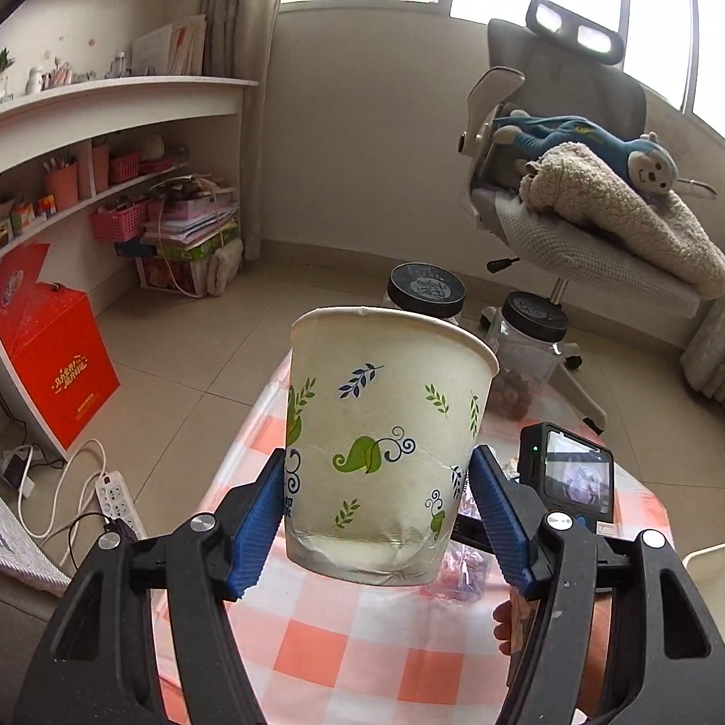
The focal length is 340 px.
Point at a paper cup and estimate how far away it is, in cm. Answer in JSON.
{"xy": [389, 388], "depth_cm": 9.6}
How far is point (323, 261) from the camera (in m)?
1.31
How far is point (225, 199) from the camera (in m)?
1.02
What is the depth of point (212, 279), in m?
1.06
